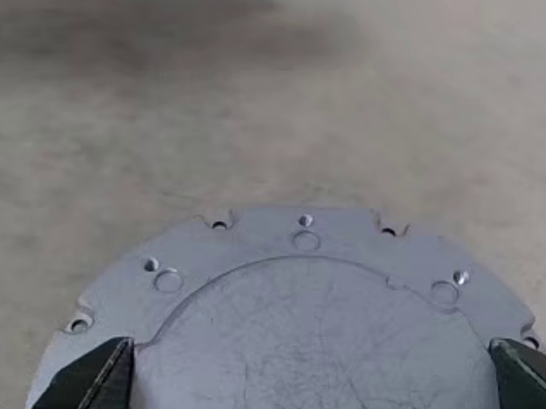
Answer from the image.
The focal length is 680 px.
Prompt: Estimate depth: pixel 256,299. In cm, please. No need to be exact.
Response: 11 cm

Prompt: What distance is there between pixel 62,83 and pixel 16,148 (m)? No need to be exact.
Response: 0.03 m

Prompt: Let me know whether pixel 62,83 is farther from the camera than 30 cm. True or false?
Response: False

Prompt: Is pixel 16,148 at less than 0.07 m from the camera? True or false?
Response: False

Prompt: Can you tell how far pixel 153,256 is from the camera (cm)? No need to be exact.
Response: 12 cm

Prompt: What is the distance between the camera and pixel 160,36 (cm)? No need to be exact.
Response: 20 cm

